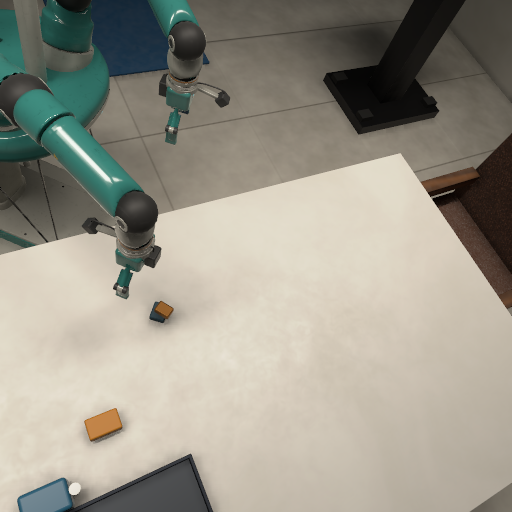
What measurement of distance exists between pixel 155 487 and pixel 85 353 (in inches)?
13.16

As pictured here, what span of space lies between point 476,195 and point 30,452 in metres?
1.731

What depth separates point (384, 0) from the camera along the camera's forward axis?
3506mm

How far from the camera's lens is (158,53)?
8.791 ft

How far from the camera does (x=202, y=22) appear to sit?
2918 millimetres

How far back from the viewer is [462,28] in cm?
344.1

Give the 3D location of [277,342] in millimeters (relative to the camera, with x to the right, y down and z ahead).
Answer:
(55, 222, 1232)

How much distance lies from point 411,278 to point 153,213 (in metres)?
0.904

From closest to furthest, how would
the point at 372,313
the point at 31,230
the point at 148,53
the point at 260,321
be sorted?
the point at 260,321
the point at 372,313
the point at 31,230
the point at 148,53

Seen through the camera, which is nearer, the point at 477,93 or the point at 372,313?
the point at 372,313

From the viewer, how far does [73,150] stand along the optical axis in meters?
0.777

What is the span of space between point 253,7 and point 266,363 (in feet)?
8.779

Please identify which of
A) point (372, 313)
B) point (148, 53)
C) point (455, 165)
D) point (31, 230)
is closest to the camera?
point (372, 313)

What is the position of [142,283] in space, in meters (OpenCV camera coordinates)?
(-0.289, 0.070, 1.222)

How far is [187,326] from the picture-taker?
119.6 centimetres

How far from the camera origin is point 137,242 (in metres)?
0.845

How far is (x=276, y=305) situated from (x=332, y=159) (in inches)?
60.98

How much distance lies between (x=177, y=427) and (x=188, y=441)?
39 mm

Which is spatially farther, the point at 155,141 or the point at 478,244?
the point at 155,141

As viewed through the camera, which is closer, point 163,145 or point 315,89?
point 163,145

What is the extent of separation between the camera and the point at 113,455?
1.023 meters

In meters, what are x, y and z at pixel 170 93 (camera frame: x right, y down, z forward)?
(-0.181, -0.344, 1.015)

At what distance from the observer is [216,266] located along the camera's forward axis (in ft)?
4.246
